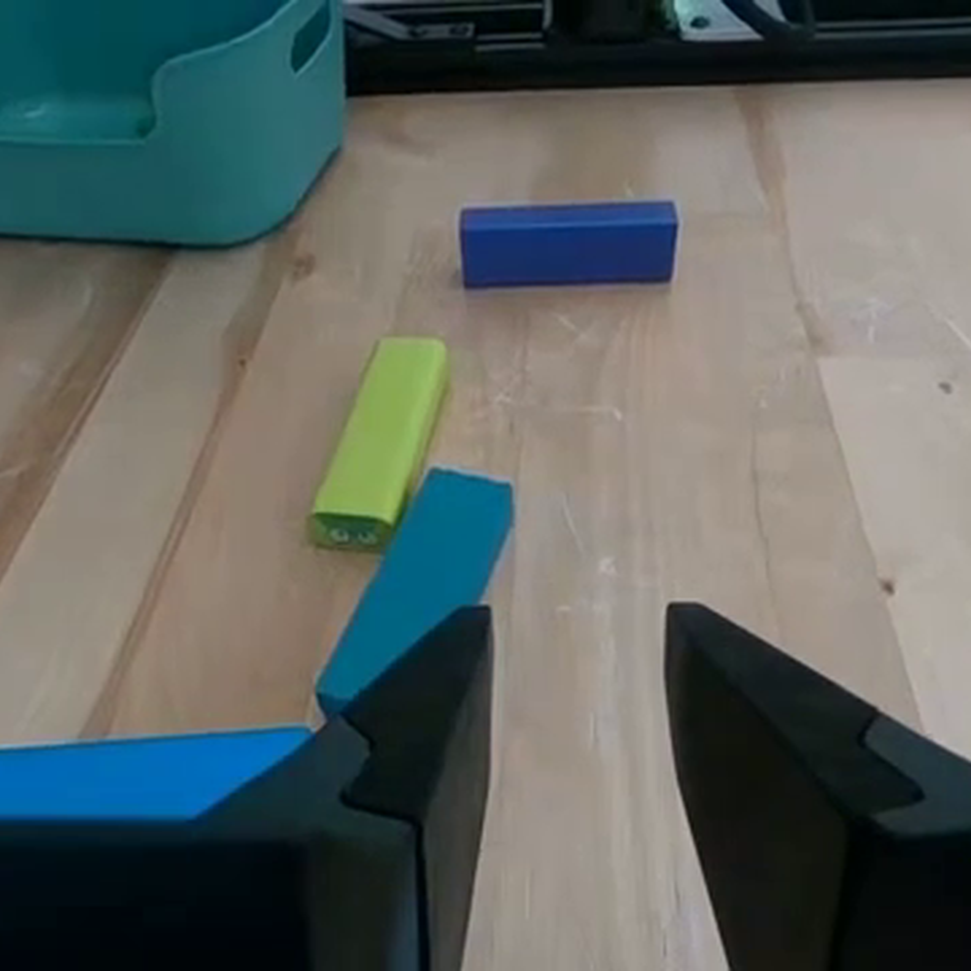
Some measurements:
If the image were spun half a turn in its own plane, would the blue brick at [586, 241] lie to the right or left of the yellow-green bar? left
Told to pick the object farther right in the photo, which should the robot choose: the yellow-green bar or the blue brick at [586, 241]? the blue brick
